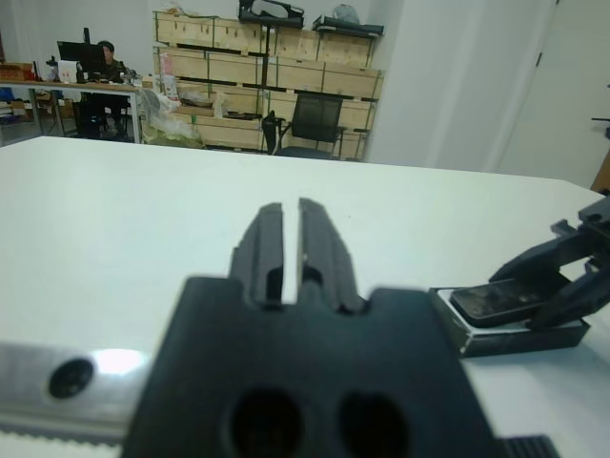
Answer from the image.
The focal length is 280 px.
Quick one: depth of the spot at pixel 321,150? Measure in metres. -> About 2.754 metres.
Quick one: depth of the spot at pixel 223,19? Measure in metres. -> About 2.724 metres.
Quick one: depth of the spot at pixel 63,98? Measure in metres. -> About 3.284 metres.
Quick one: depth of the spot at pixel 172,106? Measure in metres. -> About 2.536 metres.
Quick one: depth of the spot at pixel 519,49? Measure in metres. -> About 2.497 metres.
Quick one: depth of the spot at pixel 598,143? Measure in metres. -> About 2.079 metres.
